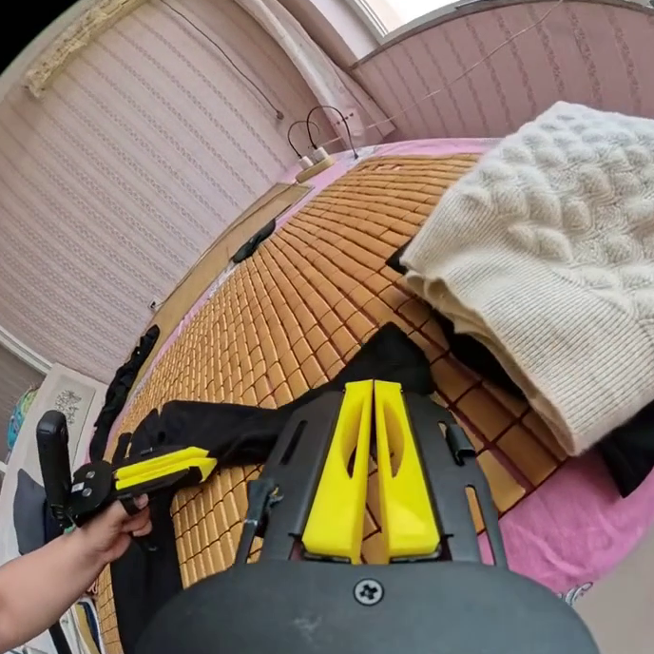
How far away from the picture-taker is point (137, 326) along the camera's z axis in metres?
1.844

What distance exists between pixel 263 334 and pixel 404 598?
0.441 meters

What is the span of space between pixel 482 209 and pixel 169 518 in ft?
1.853

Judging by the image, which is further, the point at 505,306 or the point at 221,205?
the point at 221,205

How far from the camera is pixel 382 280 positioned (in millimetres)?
335

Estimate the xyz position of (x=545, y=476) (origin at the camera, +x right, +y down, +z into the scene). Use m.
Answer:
(0.136, 0.088, 0.112)

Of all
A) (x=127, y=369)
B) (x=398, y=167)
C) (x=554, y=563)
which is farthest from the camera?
(x=127, y=369)

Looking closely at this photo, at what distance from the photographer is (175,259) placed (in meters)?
1.804

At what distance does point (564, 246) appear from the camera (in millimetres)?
138

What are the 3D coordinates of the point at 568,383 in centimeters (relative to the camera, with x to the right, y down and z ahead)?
(11.8, 2.2, 9.4)

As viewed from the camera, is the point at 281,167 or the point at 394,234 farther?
the point at 281,167

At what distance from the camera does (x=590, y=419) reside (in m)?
0.080

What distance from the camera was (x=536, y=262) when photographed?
14.7cm

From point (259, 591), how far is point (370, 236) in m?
0.460

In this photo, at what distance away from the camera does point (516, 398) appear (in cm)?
15.4

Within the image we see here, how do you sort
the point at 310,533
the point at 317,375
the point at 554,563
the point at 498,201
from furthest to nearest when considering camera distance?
the point at 317,375 > the point at 498,201 > the point at 554,563 > the point at 310,533

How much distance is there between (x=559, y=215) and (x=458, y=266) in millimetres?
92

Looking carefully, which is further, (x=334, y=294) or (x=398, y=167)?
(x=398, y=167)

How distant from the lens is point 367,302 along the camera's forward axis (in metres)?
0.327

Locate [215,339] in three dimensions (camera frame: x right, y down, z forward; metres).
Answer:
(-0.258, 0.022, 0.596)

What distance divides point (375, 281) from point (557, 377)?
0.855 feet

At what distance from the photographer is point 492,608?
0.024m

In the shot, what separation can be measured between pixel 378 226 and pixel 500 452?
0.395 meters
